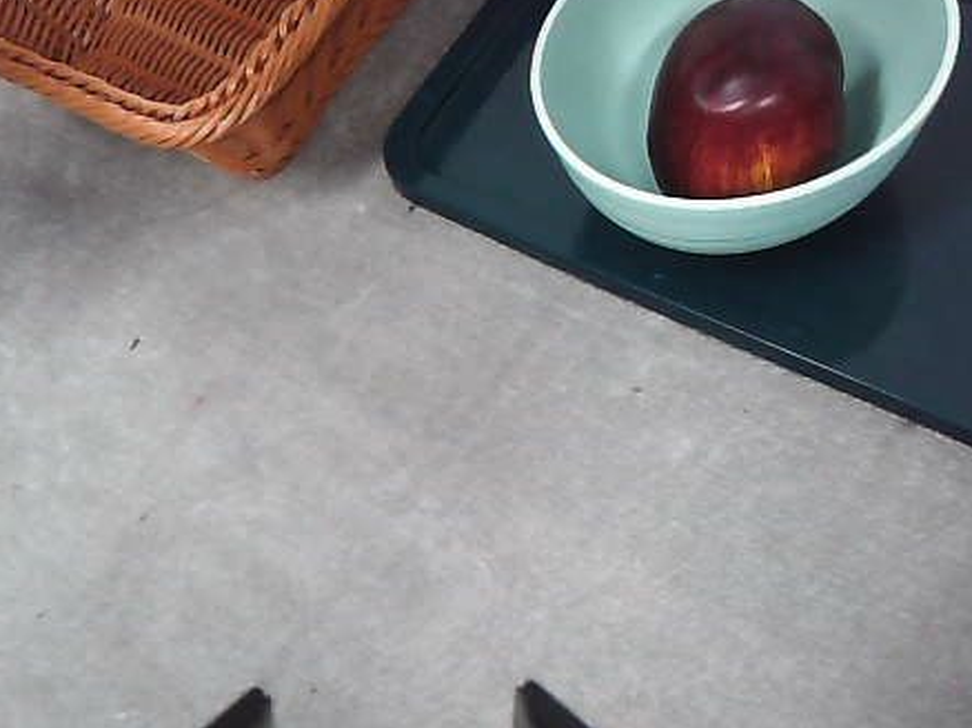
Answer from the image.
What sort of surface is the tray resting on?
A mottled grey, concrete-like surface
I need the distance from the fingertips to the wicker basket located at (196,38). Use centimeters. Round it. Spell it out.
Forty centimetres.
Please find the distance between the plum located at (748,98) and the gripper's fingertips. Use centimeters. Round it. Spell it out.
Twenty-four centimetres.
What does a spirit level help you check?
Whether a surface is level or upright
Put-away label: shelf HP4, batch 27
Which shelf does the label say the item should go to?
The label says it should go to shelf HP4.
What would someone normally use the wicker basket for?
Holding or carrying things
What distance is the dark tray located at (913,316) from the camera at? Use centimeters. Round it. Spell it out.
Thirty-one centimetres.
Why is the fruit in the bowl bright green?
The fruit isn't bright green; it's a dark red.
